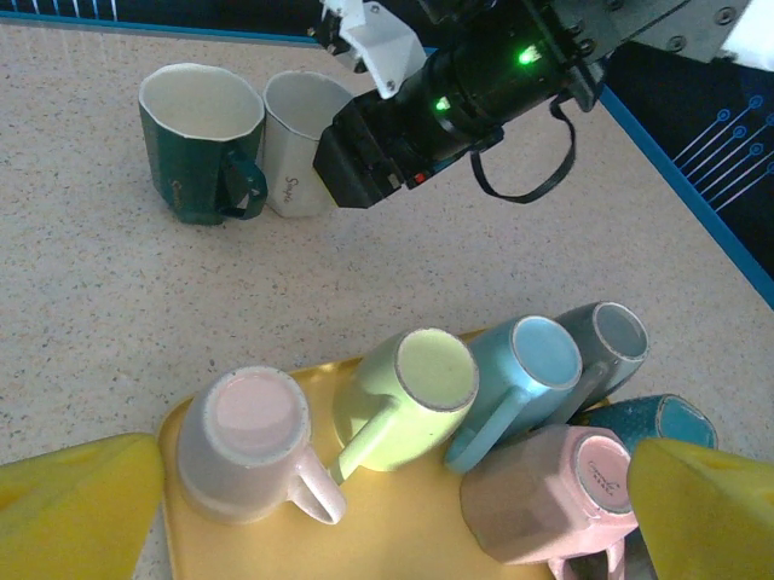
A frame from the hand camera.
**How far is the tray near (248, 549) from where the fingertips are, in mm?**
The gap between the jaw tips and the tray near (248, 549) is about 252 millimetres.

